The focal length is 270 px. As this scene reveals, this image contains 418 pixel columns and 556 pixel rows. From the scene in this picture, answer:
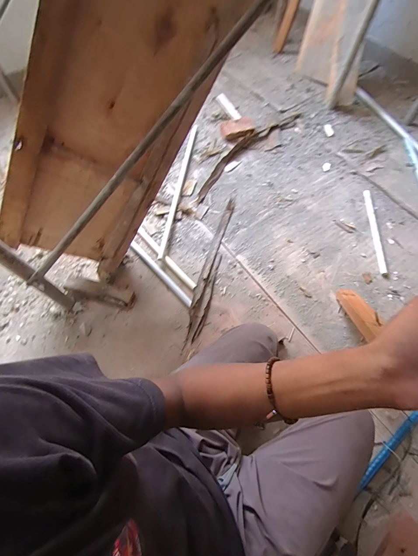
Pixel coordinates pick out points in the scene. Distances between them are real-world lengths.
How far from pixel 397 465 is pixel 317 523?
41.2 cm

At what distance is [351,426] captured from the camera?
0.531 meters

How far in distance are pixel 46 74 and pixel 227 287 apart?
0.731 m

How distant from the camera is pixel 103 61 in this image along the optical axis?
59.5cm

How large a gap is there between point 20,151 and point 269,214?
84.5 cm

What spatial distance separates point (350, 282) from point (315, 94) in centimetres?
113.1

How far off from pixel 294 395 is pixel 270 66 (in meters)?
1.895

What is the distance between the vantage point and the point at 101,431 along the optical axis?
0.227m

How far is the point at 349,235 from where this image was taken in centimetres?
108.3

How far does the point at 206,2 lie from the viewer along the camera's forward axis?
1.867ft

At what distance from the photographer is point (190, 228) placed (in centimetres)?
109.0

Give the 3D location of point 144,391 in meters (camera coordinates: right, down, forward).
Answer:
(-0.071, 0.124, 0.299)

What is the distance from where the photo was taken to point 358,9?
1.175m

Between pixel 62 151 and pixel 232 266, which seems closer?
pixel 62 151

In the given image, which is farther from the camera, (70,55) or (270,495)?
(70,55)

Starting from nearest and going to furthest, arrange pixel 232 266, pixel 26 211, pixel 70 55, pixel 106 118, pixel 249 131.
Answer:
1. pixel 70 55
2. pixel 106 118
3. pixel 26 211
4. pixel 232 266
5. pixel 249 131

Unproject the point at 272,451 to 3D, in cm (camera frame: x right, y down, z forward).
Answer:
(12.6, 34.6, 54.4)

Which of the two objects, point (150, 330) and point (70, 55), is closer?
point (70, 55)

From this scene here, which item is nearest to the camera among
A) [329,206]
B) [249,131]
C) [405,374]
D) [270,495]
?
[405,374]

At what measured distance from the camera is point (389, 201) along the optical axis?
3.818ft

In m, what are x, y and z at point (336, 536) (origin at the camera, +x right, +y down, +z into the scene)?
(0.296, 0.599, 0.632)

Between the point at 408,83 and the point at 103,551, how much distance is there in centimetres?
219.8

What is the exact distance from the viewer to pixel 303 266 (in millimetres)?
1013
